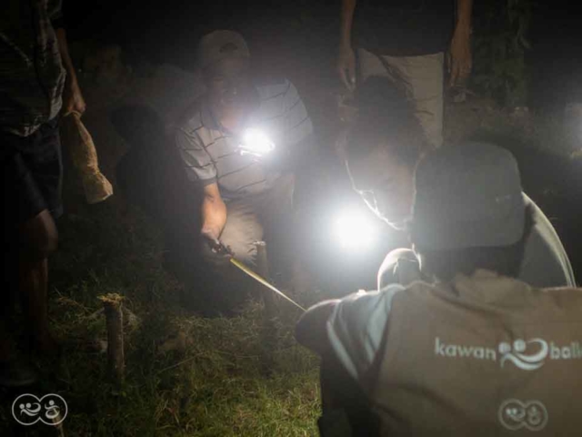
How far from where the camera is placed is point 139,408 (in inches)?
148

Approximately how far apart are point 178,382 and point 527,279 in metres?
2.62

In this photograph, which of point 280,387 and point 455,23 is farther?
point 455,23

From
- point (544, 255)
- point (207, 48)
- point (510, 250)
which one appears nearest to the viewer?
point (510, 250)

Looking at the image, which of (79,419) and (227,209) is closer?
(79,419)

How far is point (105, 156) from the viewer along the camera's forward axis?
6.23 meters

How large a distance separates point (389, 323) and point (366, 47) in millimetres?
3968

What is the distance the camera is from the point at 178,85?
6.62m

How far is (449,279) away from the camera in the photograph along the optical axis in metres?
2.01

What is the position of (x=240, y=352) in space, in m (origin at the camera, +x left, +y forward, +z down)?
(0.42, 4.40, 1.12)

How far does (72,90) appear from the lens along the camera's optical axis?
3.98 m

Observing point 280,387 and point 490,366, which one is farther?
point 280,387

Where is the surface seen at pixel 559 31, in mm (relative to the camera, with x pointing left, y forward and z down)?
(-4037, 7906, -2808)

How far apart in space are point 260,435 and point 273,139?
9.11ft

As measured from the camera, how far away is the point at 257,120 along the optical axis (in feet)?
16.6

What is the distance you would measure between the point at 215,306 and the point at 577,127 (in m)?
5.73

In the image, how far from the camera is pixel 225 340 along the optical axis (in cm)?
452

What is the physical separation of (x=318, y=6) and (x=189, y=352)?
5.14m

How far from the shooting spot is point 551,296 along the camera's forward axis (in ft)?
5.67

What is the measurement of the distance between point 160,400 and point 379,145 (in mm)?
2434

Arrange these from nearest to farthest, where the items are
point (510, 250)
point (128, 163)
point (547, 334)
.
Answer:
point (547, 334) < point (510, 250) < point (128, 163)

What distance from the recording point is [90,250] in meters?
5.43

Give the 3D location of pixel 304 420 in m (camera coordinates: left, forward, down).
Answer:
(-0.09, 3.72, 1.42)
